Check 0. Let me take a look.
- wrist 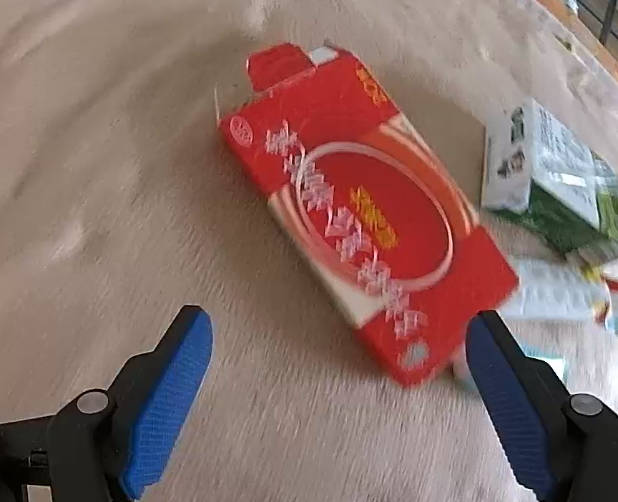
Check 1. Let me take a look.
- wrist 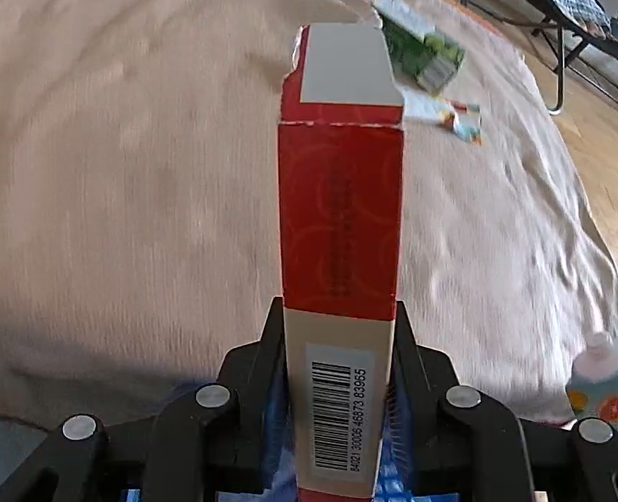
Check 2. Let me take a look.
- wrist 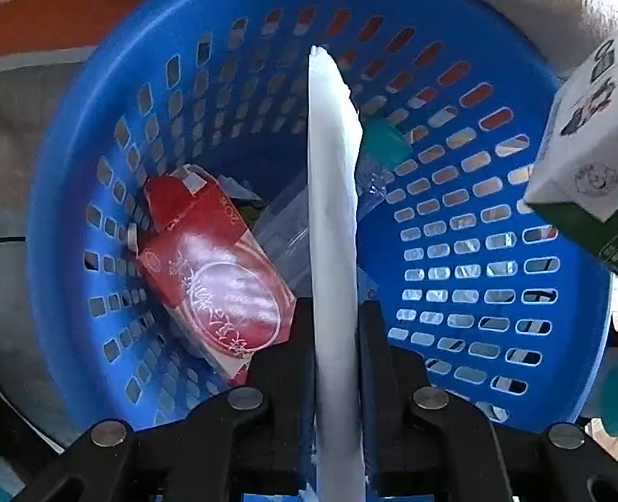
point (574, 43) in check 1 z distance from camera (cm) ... 154.2
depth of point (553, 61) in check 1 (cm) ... 165.4
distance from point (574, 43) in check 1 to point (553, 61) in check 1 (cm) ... 14.3
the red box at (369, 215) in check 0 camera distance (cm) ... 17.2
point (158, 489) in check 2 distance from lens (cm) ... 7.1
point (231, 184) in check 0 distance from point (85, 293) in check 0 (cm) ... 7.5
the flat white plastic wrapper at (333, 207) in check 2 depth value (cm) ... 11.1
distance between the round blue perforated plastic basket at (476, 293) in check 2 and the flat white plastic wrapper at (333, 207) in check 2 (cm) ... 19.6
